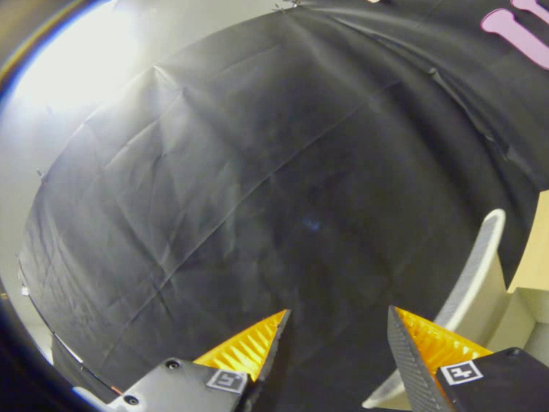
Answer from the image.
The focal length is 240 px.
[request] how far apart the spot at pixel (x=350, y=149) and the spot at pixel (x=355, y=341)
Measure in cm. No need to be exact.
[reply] 49 centimeters
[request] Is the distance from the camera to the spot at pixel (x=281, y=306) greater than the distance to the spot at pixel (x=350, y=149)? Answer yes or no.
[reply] No
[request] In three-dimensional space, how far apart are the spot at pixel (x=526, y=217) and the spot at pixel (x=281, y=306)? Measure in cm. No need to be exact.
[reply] 84 centimeters
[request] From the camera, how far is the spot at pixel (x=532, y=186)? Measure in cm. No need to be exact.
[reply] 46 centimeters
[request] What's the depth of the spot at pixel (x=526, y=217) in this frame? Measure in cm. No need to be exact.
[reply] 46 centimeters
